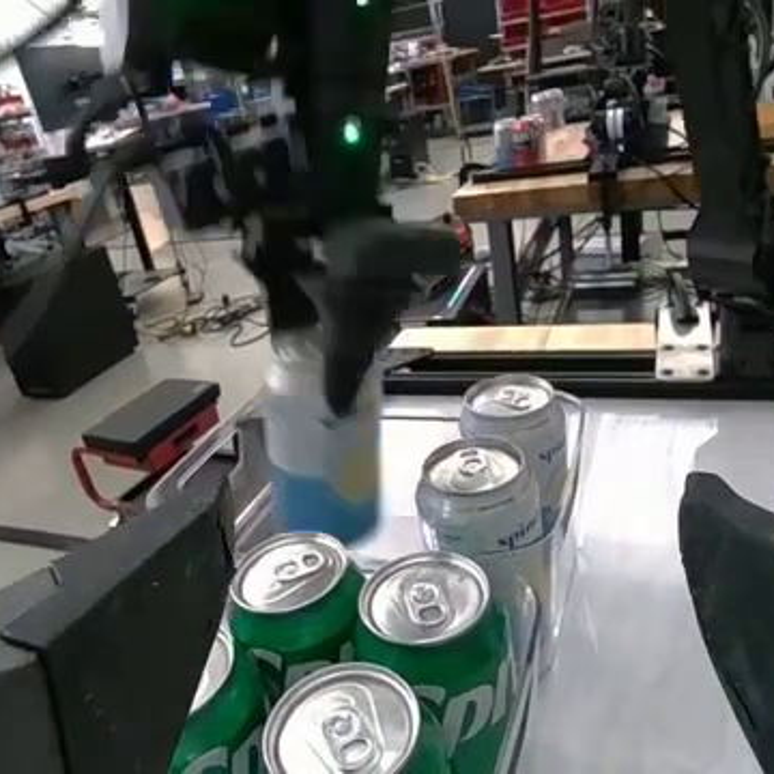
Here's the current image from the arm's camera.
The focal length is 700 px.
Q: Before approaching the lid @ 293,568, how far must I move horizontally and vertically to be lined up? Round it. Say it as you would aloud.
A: Left by six centimetres / down by twelve centimetres
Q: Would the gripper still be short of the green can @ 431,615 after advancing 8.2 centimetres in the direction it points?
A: Yes
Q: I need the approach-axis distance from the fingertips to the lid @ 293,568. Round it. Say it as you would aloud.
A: Seventeen centimetres
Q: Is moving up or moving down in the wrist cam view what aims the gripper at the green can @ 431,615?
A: Down
